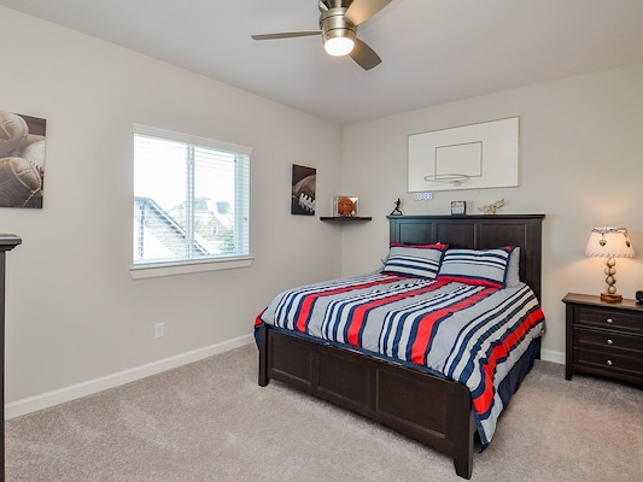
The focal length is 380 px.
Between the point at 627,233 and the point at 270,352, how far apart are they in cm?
308

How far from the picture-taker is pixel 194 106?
3309 millimetres

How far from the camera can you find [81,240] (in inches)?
104

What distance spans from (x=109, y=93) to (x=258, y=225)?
5.80 feet

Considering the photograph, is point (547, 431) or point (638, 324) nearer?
point (547, 431)

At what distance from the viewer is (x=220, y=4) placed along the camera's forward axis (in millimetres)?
2273

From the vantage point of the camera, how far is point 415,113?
4394mm

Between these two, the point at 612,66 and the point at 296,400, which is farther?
the point at 612,66

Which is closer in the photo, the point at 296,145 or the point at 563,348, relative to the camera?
the point at 563,348

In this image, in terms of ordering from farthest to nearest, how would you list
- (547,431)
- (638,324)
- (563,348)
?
(563,348) > (638,324) > (547,431)

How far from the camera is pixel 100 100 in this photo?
8.89 feet

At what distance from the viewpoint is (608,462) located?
2.05 meters

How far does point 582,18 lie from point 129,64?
316 cm

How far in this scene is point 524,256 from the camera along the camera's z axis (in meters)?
3.67

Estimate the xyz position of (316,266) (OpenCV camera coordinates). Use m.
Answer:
(-0.07, 0.32, 4.70)

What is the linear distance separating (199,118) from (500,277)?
3.01 m

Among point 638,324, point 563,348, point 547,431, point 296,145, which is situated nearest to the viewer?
point 547,431

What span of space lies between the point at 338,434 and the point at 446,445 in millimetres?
625

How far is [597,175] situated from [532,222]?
0.62 m

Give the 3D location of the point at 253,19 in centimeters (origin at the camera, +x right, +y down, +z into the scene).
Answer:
(-44, -143, 244)

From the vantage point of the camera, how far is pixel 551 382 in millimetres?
3095

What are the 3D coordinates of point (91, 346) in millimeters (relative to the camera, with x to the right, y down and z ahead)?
(-1693, 775, 2697)

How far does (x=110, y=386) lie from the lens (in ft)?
9.17
